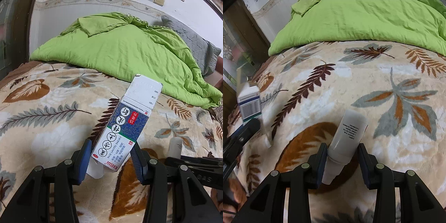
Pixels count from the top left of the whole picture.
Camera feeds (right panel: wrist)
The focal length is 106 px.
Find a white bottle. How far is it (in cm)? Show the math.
Location: (347, 137)
Endpoints: (330, 143), (354, 153)
Span in the image = sqrt((354 - 330)^2 + (153 - 143)^2) = 26 px
True span: about 2.7 cm
Depth = focal length * true span / span in the image = 106 * 2.7 / 26 = 11.0 cm
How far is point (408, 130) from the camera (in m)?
0.133
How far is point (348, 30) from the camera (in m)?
0.282
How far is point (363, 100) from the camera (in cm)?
17.8
